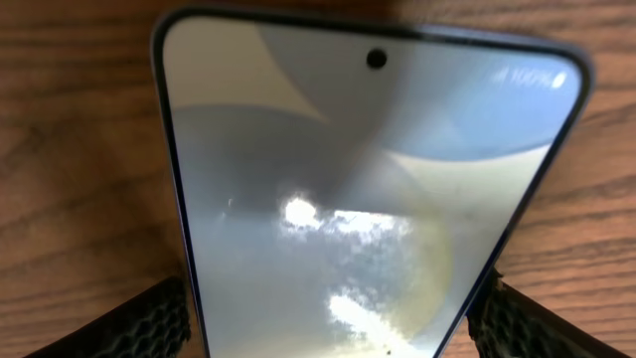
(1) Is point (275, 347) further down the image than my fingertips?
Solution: yes
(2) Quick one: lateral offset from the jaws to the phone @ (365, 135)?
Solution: right: 0.010 m
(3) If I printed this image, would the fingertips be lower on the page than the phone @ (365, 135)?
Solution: yes
